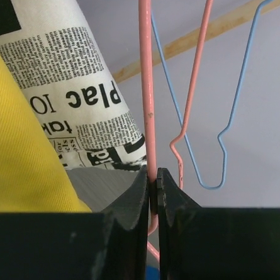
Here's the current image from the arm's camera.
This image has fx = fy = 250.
**Question:** If I'm looking through this camera, how far away is the point at column 90, row 178 in cm? Reply in plain English.
**Answer:** Estimated at 59.9 cm.

**Question:** I wonder if the point at column 243, row 78 is further away from the camera than the point at column 192, row 158.
**Answer:** no

**Question:** Is the point at column 245, row 170 or the point at column 78, row 260 the nearer one? Reply in plain English.
**Answer:** The point at column 78, row 260 is nearer the lens.

**Question:** The point at column 78, row 260 from the point at column 248, row 205, distance in cm? Reply in plain English.
**Answer:** ~71.1 cm

**Question:** How far is the point at column 207, row 75 from where the picture was taken in cm? Reply in plain English.
**Answer:** Depth: 48.8 cm.

**Question:** Report the point-to-point distance between the point at column 192, row 158 and the point at column 243, row 78. Report lengths in cm. Reply in plain English.
**Answer:** Close to 24.0 cm.

**Question:** depth from camera for the point at column 248, row 205
Report lengths in cm. Reply in plain English.
**Answer:** 65.1 cm.

**Question:** I want to know how far the point at column 90, row 178 is from the point at column 207, row 75. Report lengths in cm. Reply in plain English.
**Answer:** Around 35.6 cm, point to point.

